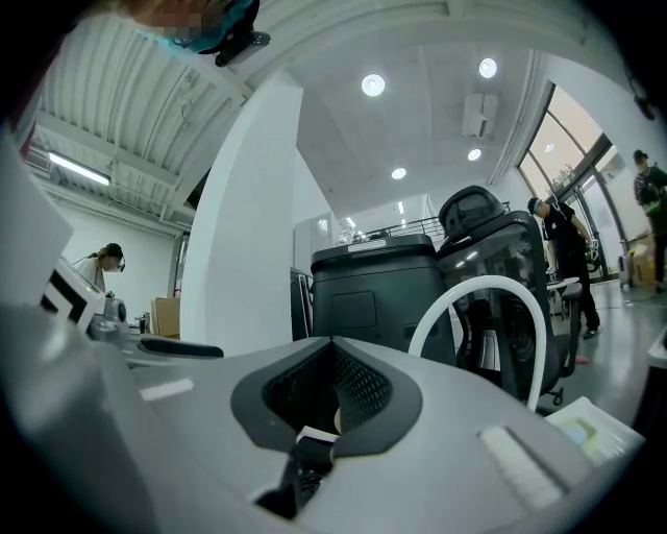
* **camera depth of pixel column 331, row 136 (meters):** 3.76
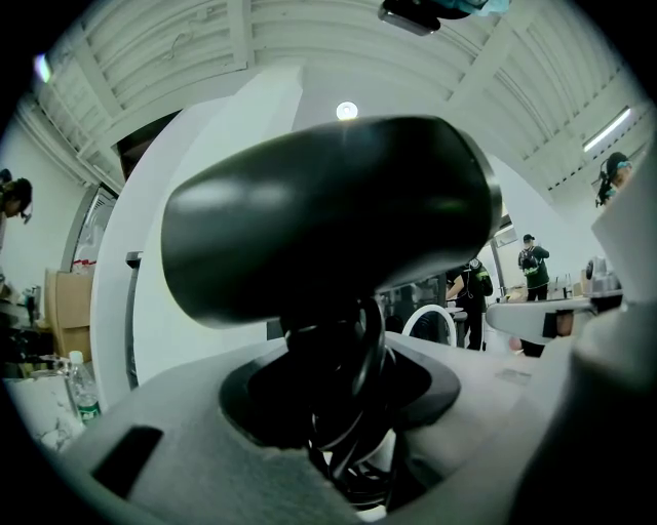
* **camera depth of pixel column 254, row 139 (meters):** 0.29
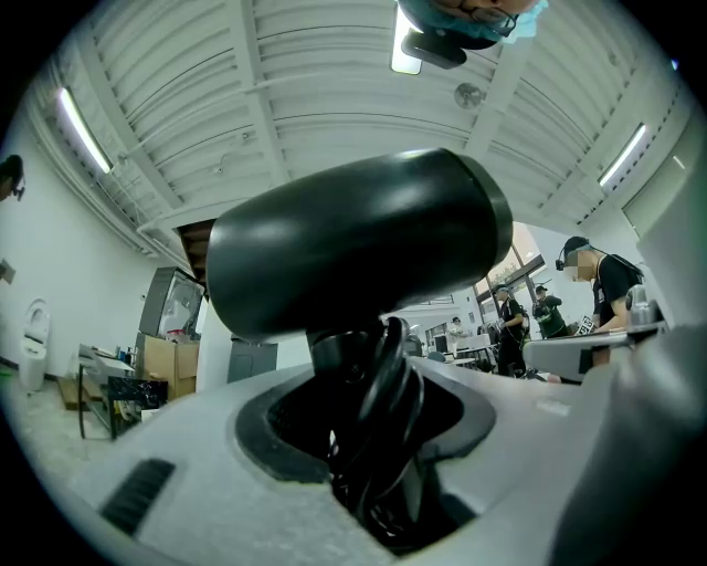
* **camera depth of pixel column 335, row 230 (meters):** 0.07
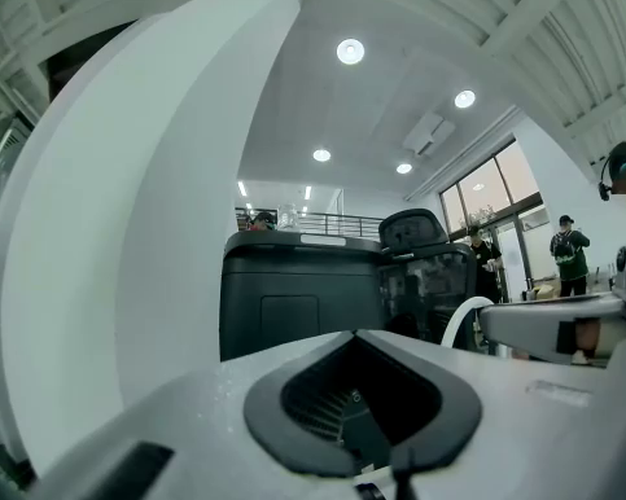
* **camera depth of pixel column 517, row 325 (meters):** 0.08
